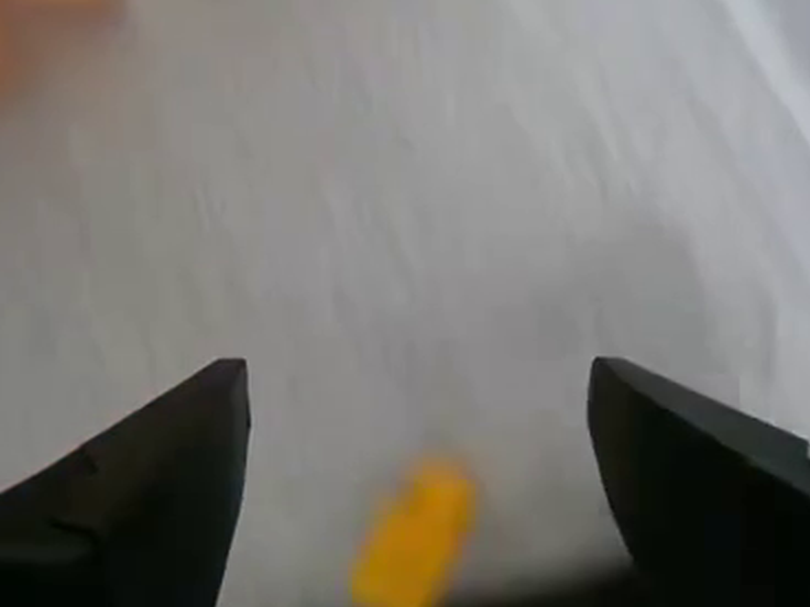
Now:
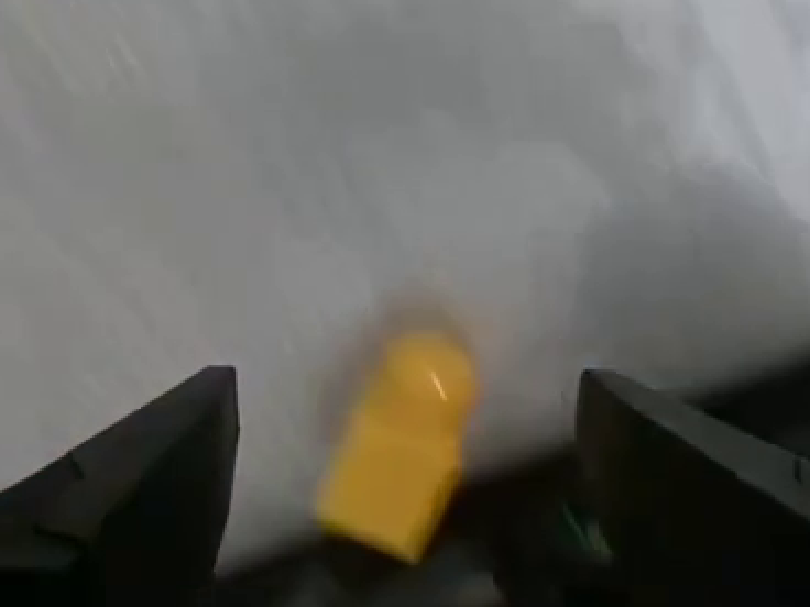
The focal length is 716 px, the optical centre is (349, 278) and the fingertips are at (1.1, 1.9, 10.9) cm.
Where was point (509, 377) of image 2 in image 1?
[509, 518]
